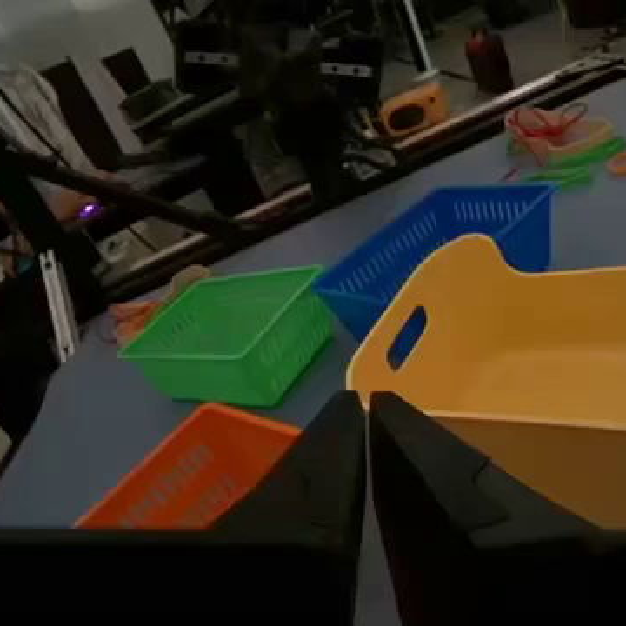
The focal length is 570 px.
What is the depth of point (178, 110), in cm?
125.2
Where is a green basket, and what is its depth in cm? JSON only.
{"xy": [239, 366], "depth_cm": 37.8}
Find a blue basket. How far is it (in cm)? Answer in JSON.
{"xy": [406, 246], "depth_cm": 45.1}
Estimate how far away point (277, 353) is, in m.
0.398
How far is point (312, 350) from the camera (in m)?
0.433
